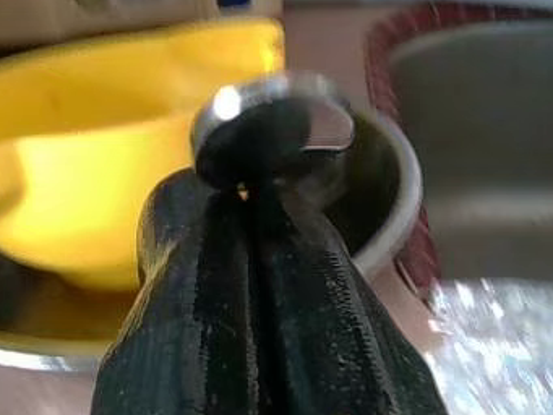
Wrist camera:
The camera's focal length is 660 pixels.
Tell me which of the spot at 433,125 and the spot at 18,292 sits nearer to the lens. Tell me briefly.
The spot at 18,292, by the look of it.

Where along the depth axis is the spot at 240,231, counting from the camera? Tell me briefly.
Roughly 8.1 centimeters from the viewpoint.

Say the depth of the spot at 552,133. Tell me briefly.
44.4 centimeters or so.

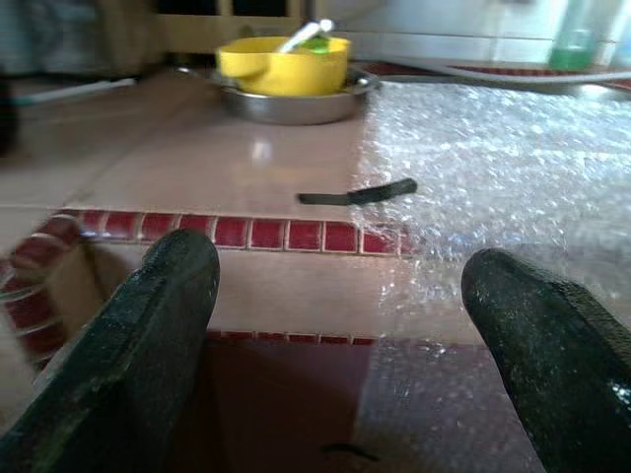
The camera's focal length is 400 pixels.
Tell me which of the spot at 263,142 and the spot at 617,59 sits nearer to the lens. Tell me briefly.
The spot at 263,142, by the look of it.

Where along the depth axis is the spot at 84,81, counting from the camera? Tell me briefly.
Roughly 43.4 centimeters from the viewpoint.

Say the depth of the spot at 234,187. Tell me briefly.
24.6 centimeters or so.

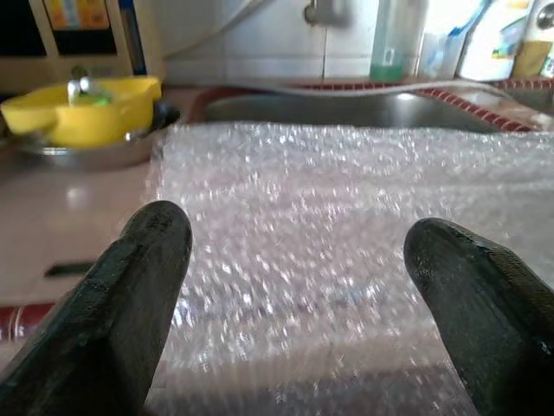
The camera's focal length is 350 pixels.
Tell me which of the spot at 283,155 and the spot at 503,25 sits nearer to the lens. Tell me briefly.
The spot at 283,155, by the look of it.

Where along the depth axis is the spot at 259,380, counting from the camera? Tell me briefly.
Roughly 17.2 centimeters from the viewpoint.

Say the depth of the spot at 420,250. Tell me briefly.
9.7 centimeters or so.

